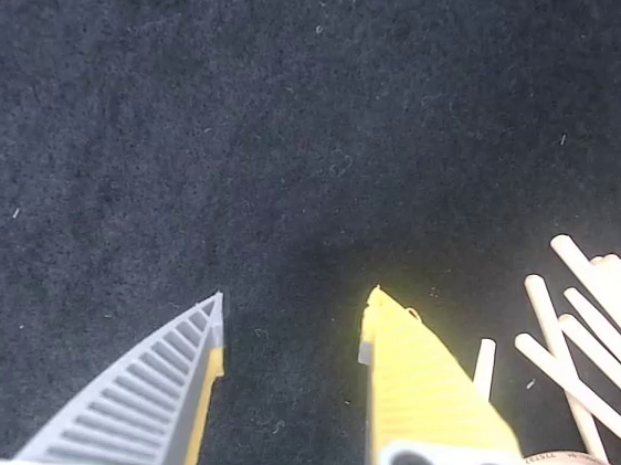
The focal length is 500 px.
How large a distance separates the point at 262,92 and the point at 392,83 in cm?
3.7

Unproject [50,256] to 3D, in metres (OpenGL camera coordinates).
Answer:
(-0.077, -0.007, -0.145)

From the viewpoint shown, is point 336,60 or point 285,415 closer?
point 336,60

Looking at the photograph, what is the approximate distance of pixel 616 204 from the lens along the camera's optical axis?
160 mm

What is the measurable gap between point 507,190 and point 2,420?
0.567 feet

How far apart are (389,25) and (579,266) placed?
9.4cm

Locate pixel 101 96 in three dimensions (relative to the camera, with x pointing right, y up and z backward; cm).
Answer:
(-5.8, 3.7, -13.6)

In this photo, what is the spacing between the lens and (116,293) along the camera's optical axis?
0.149 metres

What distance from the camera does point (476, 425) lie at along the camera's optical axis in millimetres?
86

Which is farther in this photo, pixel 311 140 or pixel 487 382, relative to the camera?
pixel 487 382

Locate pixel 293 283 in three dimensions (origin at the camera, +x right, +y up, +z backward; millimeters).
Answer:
(-5, -16, -154)

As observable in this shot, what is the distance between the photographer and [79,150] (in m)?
0.139

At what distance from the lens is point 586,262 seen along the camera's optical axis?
16.2 cm

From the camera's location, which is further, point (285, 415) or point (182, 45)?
point (285, 415)

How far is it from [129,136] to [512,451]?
118 mm

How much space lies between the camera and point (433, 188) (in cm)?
15.2

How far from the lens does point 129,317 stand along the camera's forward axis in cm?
15.1

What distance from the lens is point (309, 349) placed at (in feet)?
0.524

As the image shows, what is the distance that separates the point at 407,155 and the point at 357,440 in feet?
0.311

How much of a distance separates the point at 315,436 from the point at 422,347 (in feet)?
0.245

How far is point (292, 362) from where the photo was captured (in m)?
0.160
